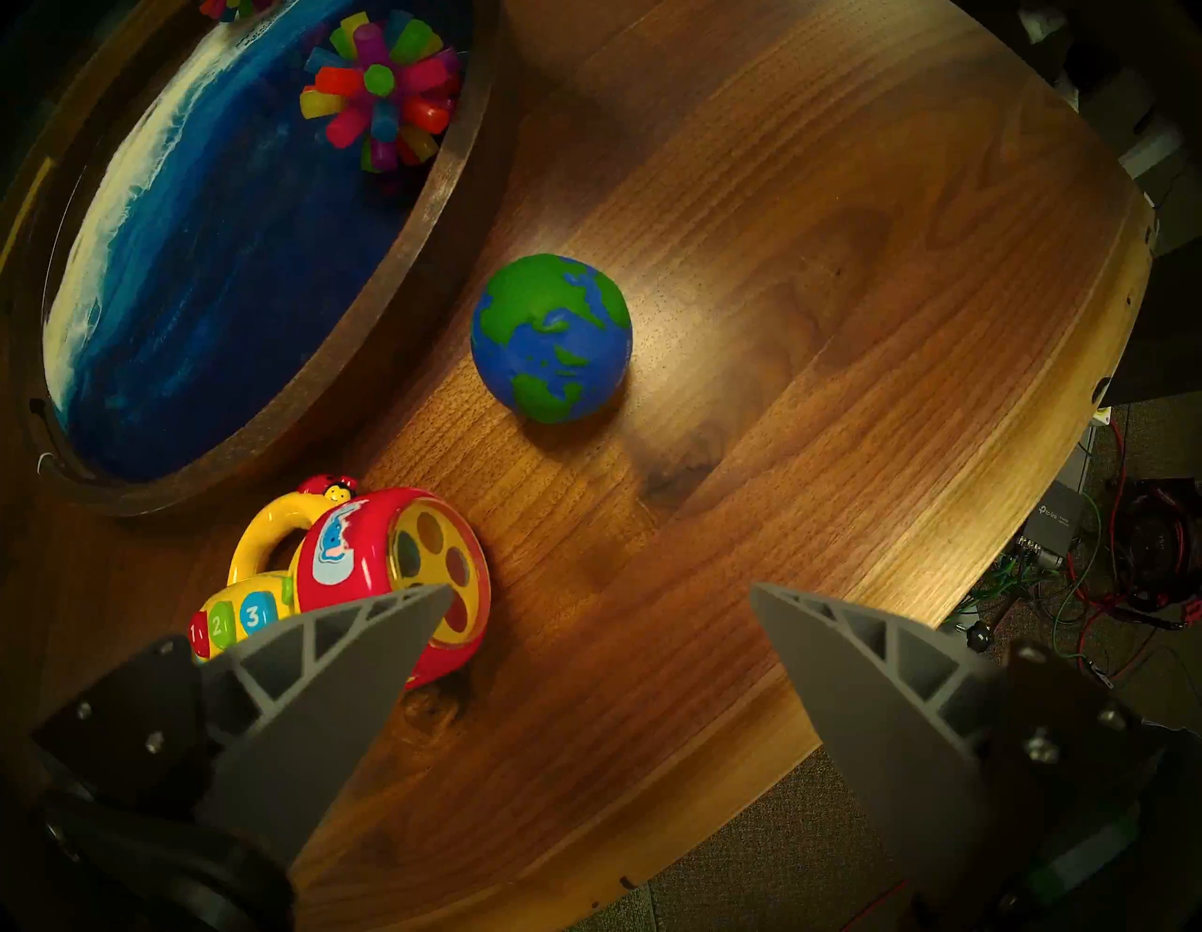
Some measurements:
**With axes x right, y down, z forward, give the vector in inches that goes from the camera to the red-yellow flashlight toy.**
-2.9, 1.3, 5.6

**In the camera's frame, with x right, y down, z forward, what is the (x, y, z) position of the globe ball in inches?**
-0.6, -1.7, 6.0

